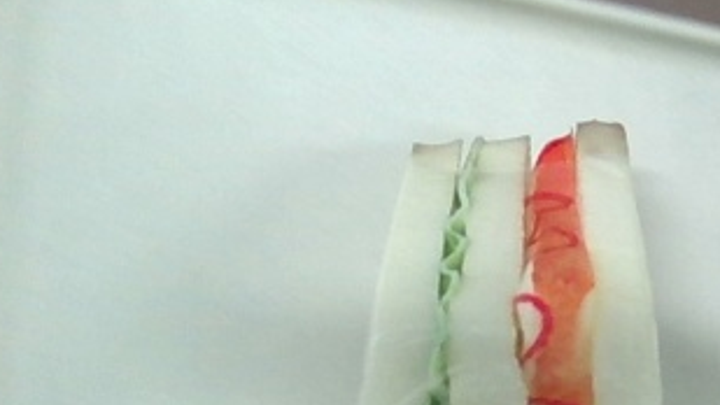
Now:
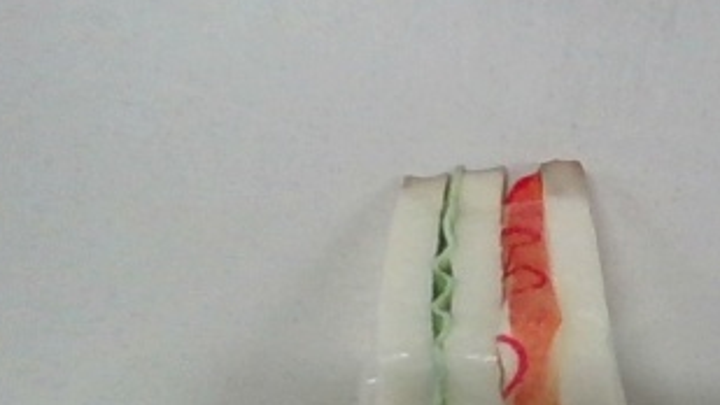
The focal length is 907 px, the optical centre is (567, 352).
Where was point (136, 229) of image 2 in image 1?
[365, 333]
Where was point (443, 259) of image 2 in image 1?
moved
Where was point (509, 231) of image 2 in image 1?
moved
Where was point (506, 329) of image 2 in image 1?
moved
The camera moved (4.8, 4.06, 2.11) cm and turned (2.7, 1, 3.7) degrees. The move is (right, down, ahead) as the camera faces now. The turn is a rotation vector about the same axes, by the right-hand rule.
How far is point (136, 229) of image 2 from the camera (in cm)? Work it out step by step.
Match in image 1: (365, 333)
Lens distortion: small
With the camera's turn undone = (365, 333) rotated by (-2.7, -1, -3.7) degrees = (349, 389)
Shift in x = 349 - 136 = 213 px
Pixels from centre = 349 - 567 = -218 px
Depth = (focal length * move right - pixels from centre * move ahead) / shift = (907 * 4.8 - (-218) * 2.11) / 213 = (4353.6 - (-459.98)) / 213 = 4813.58 / 213 = 22.6 cm
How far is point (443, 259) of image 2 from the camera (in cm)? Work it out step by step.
Match in image 1: it moved, so can't triangulate
Depth: about 19.4 cm
